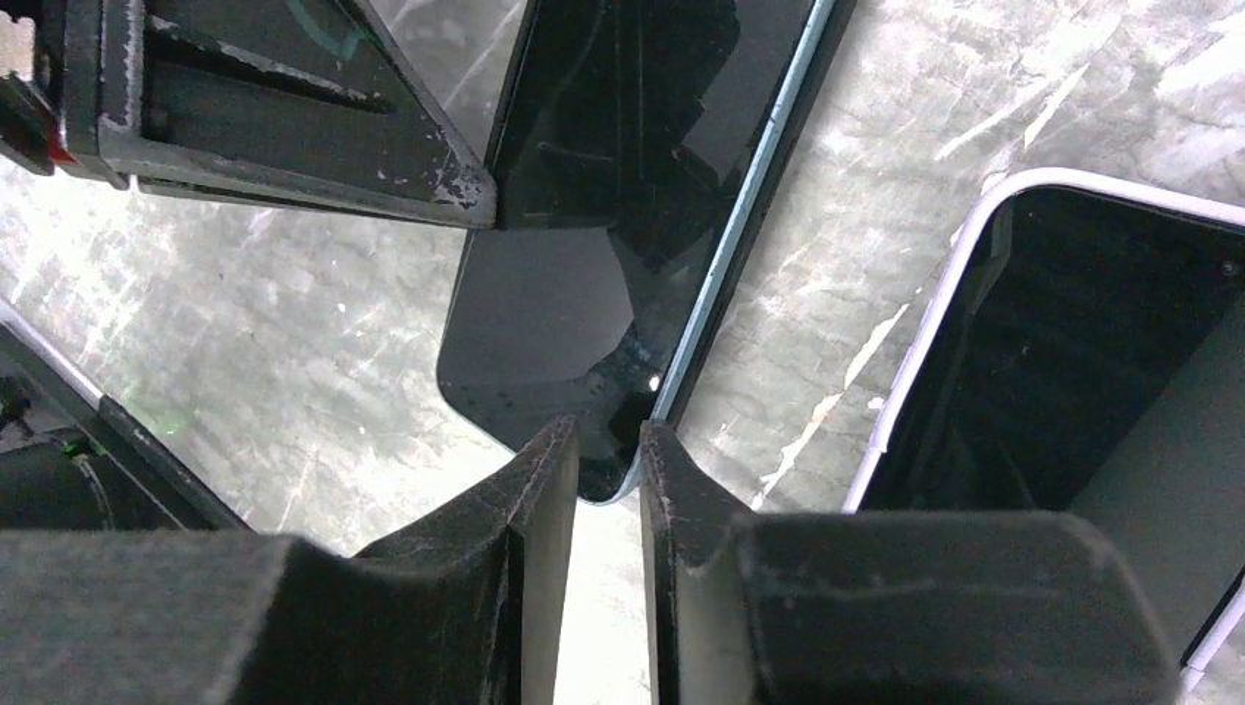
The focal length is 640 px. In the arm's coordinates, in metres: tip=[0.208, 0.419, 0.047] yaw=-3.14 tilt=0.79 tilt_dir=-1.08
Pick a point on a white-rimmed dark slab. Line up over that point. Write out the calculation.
White-rimmed dark slab: at (1057, 354)
Going straight down, the gripper lands at: (631, 416)
Gap right in the picture ~ 0.091 m
Gap up in the picture ~ 0.022 m
Picture right, in the arm's axes = (cos(yaw), sin(yaw)) = (cos(-3.14), sin(-3.14)) = (-1.000, -0.002)
Picture up, in the arm's axes = (-sin(yaw), cos(yaw)) = (0.002, -1.000)
Move = gap right * picture right + gap up * picture up = 0.091 * (-1.000, -0.002) + 0.022 * (0.002, -1.000) = (-0.091, -0.022) m
Target = tip + move = (0.208, 0.419) + (-0.091, -0.022) = (0.117, 0.397) m
Length of the move = sqrt((-0.091)**2 + (-0.022)**2) = 0.094 m
Lined up already (within 0.02 m)? 0.094 >= 0.02, so no
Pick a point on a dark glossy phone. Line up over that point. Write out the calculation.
Dark glossy phone: at (587, 338)
Going straight down, the gripper lands at: (631, 416)
Gap right in the picture ~ -0.012 m
Gap up in the picture ~ 0.018 m
Picture right, in the arm's axes = (cos(yaw), sin(yaw)) = (cos(-3.14), sin(-3.14)) = (-1.000, -0.002)
Picture up, in the arm's axes = (-sin(yaw), cos(yaw)) = (0.002, -1.000)
Move = gap right * picture right + gap up * picture up = -0.012 * (-1.000, -0.002) + 0.018 * (0.002, -1.000) = (0.012, -0.018) m
Target = tip + move = (0.208, 0.419) + (0.012, -0.018) = (0.220, 0.401) m
Length of the move = sqrt(0.012**2 + (-0.018)**2) = 0.022 m
Lined up already (within 0.02 m)? 0.022 >= 0.02, so no
